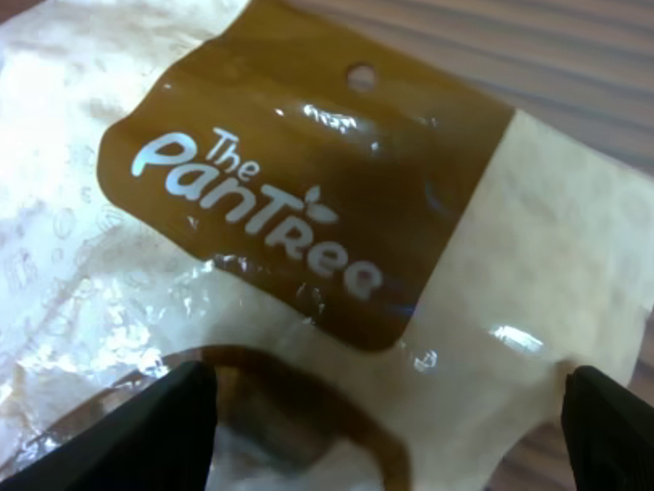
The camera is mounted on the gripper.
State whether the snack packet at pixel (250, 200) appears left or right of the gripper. left
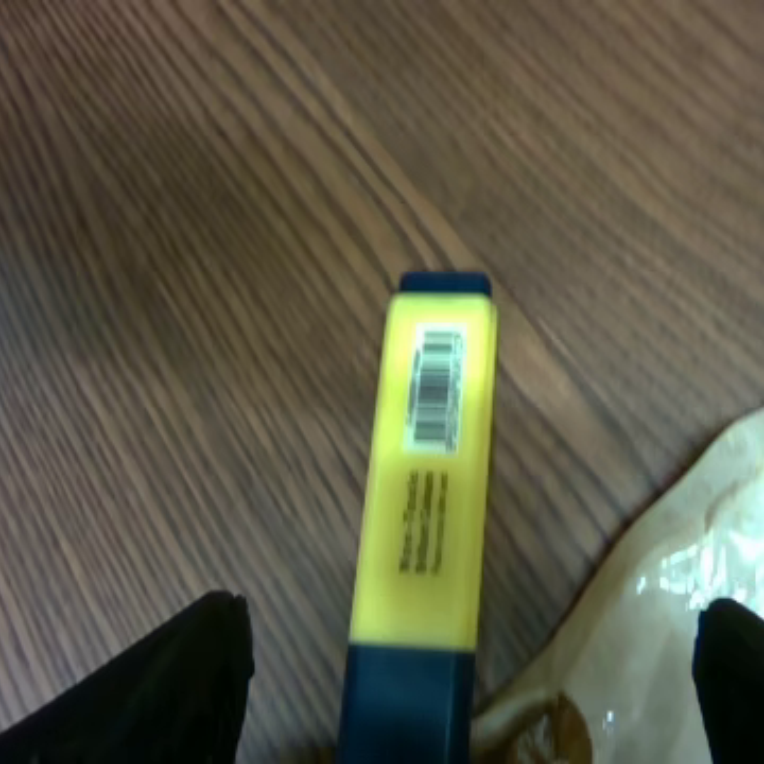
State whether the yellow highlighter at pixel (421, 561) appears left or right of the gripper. left
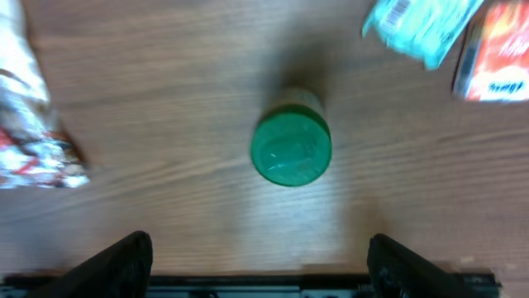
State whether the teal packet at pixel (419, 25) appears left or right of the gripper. right
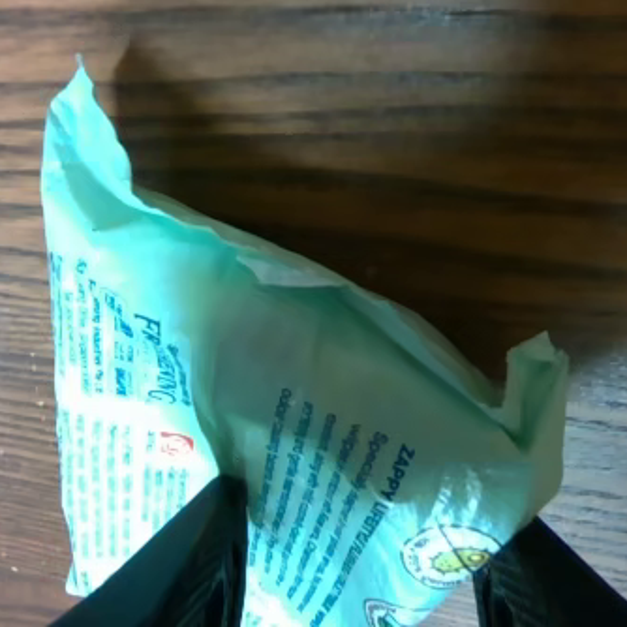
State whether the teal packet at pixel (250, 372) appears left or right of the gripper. left
